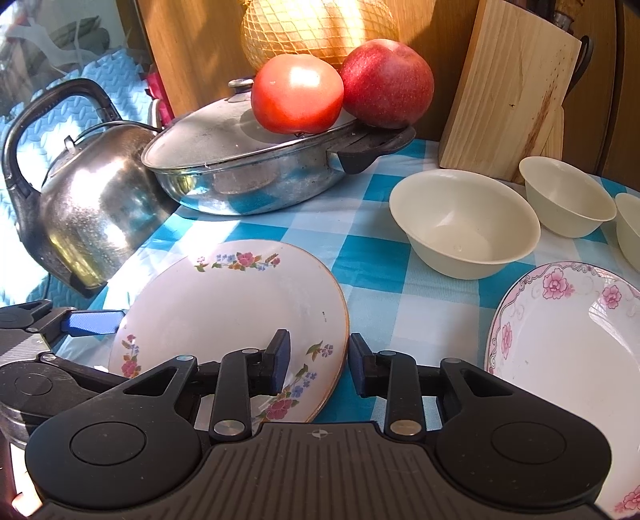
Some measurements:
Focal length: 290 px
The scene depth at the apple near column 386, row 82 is 18.7 centimeters.
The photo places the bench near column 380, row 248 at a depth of 23.4 centimeters.
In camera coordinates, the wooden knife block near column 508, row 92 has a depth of 21.7 centimeters.
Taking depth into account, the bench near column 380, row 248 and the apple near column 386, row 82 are 13.1 centimeters apart.
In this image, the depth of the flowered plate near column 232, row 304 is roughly 18.4 centimeters.
